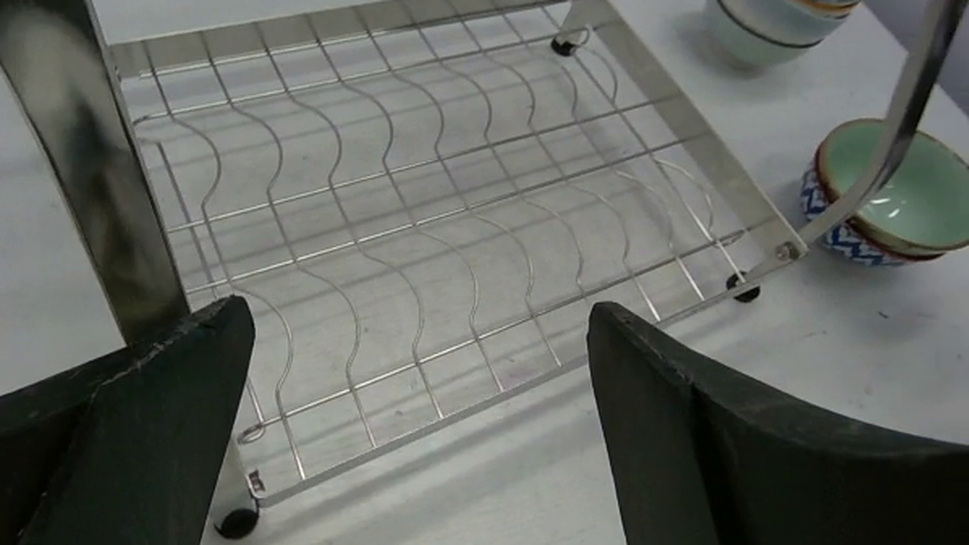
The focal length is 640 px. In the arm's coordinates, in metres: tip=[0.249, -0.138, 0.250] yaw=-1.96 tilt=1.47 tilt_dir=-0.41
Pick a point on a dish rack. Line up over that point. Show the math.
Dish rack: at (421, 177)
Going straight down, the gripper lands at: (333, 511)
Gap right in the image ≈ 0.041 m
Gap up in the image ≈ 0.230 m
Image right, in the arm's axes = (cos(yaw), sin(yaw)) = (cos(-1.96), sin(-1.96)) = (-0.379, -0.925)
Image up, in the arm's axes = (-sin(yaw), cos(yaw)) = (0.925, -0.379)
Move = gap right × image right + gap up × image up = 0.041 × (-0.379, -0.925) + 0.230 × (0.925, -0.379) = (0.197, -0.125) m
Goal = tip + move = (0.249, -0.138) + (0.197, -0.125) = (0.446, -0.263) m
Distance to move = √(0.197² + (-0.125)²) = 0.233 m
Lined up already (within 0.02 m)? 0.233 ≥ 0.02, so no
